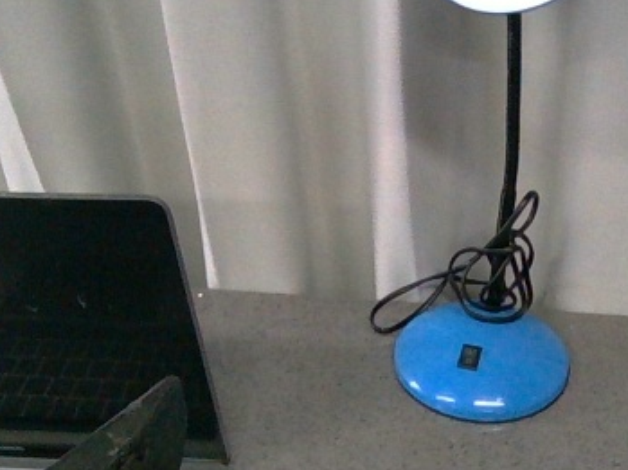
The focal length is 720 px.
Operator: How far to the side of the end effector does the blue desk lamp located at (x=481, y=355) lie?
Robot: Looks like 4.6 cm to the right.
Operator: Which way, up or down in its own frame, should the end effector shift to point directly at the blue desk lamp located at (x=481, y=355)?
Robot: It's down in the gripper's frame.
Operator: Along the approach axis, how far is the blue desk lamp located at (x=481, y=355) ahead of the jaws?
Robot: 34.9 cm or so.
